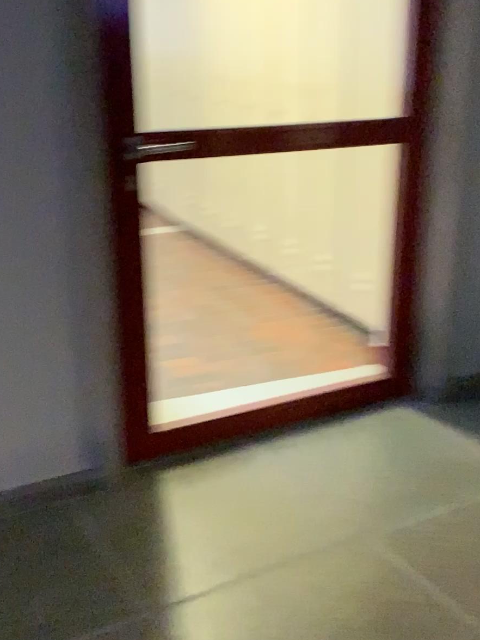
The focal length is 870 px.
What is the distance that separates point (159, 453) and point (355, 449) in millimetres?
686

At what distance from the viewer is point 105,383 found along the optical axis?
2.68 metres

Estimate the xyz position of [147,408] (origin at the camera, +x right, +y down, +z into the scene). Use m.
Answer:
(-0.32, 0.31, 3.04)

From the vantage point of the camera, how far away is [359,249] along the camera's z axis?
4132 mm

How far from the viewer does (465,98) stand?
303 centimetres

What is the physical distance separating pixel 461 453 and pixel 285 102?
7.96 feet

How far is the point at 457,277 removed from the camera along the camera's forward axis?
3.26m

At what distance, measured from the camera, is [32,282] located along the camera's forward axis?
2.51 metres

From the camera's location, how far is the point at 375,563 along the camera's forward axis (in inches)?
93.5

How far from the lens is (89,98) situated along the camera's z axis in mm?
2408

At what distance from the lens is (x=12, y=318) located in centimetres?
251

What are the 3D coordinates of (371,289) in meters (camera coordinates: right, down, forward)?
(0.62, -0.14, 4.09)

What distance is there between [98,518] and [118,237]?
845 mm

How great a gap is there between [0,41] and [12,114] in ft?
0.61

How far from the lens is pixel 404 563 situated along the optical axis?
2367 millimetres

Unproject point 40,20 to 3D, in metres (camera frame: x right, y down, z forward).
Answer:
(-0.52, -0.79, 2.32)
